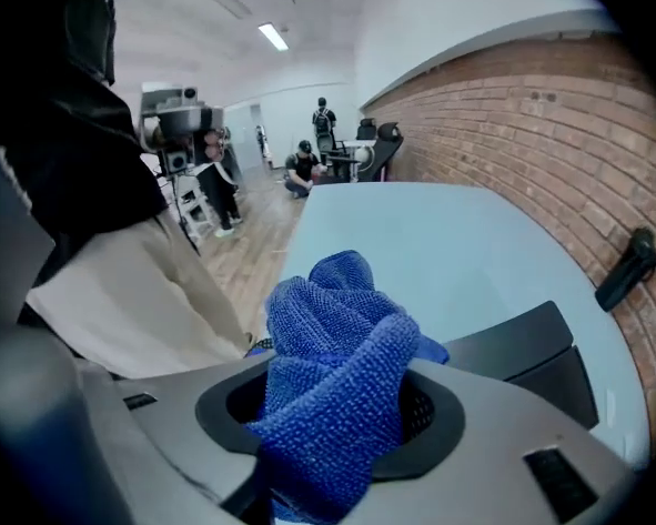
Work out how far the point at (363, 249) is from the camera's viewpoint. (in centimetres)
The point at (363, 249) sits about 29.5 centimeters away.
From the camera's point of view, is the point at (407, 152) more than 200 centimeters away?
No
Estimate the camera's range to the point at (291, 271). (in centimetres)
Roughly 26.9 centimeters from the viewpoint.
